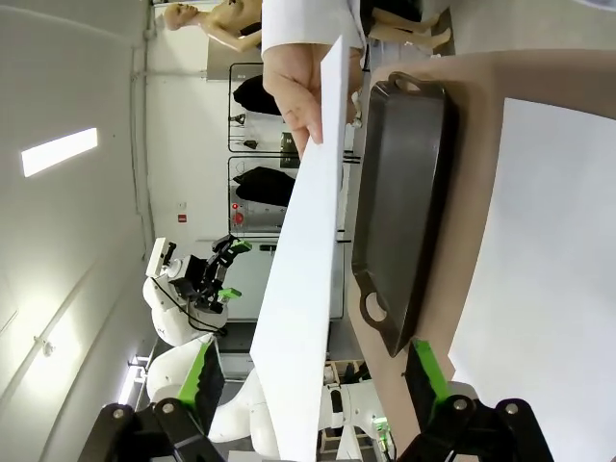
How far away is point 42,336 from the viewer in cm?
182.3

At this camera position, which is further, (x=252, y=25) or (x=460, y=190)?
(x=252, y=25)

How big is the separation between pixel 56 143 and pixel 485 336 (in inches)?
108.79

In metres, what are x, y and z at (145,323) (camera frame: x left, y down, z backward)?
(2.084, 1.083, -4.006)

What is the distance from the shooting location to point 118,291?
3.267 m

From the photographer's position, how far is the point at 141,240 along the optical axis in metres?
3.977

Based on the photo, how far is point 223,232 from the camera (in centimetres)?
437.0

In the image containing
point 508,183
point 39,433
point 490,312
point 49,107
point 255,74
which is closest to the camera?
point 508,183

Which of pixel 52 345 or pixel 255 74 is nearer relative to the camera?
pixel 52 345

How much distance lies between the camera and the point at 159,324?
2.261 feet

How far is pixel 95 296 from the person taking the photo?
274.2 cm

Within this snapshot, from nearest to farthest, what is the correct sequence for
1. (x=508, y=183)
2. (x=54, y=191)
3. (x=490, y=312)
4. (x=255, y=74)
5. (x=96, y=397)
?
1. (x=508, y=183)
2. (x=490, y=312)
3. (x=54, y=191)
4. (x=96, y=397)
5. (x=255, y=74)

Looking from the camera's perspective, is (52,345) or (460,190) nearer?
(460,190)

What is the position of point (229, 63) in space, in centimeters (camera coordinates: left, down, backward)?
(88.2, -194.2, -343.7)

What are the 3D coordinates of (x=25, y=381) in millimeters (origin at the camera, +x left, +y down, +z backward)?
(1797, 904, -1523)

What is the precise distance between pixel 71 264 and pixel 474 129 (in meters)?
2.917

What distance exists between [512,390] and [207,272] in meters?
0.546

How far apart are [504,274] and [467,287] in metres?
0.068

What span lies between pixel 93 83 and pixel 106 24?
24.74 inches

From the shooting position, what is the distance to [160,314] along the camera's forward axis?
0.661 meters

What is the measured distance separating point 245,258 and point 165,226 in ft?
3.788

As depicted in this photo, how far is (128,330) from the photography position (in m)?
3.447

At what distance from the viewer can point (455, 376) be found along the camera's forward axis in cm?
35.9
